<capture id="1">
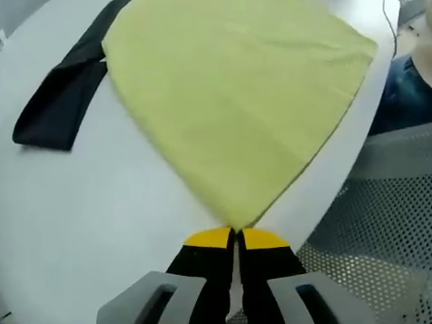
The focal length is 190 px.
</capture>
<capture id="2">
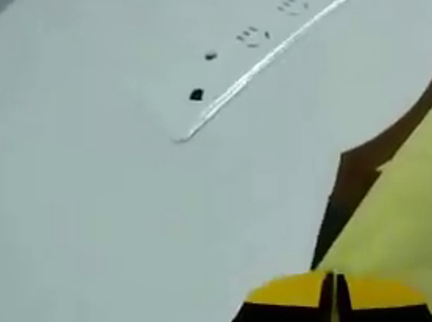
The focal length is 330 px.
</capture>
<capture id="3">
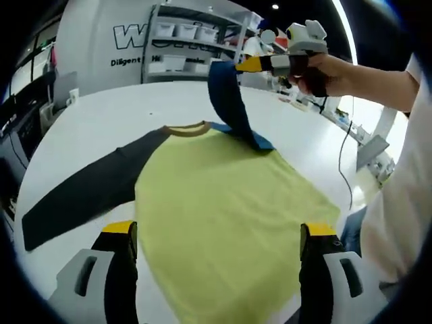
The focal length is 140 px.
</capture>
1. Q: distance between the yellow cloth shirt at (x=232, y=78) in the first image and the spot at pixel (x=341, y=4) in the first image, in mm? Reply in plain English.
That's roughly 411 millimetres.
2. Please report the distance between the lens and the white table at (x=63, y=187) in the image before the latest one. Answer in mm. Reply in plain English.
Its depth is about 220 millimetres.
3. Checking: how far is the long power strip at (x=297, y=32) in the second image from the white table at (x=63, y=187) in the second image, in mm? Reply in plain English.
About 199 millimetres, straight-line.
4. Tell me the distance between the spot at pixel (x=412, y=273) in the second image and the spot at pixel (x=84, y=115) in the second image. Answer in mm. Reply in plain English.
That's roughly 239 millimetres.
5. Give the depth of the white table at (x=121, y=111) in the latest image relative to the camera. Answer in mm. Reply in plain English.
I'd say 407 millimetres.
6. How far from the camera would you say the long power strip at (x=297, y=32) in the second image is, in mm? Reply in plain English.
The camera is 213 millimetres from the long power strip at (x=297, y=32) in the second image.
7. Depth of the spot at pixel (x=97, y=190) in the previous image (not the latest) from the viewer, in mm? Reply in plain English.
Maybe 206 millimetres.
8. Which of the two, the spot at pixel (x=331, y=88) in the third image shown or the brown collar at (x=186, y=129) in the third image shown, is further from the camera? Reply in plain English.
Looks like the brown collar at (x=186, y=129) in the third image shown.
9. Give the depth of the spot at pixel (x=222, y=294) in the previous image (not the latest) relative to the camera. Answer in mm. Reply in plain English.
It's 149 millimetres away.
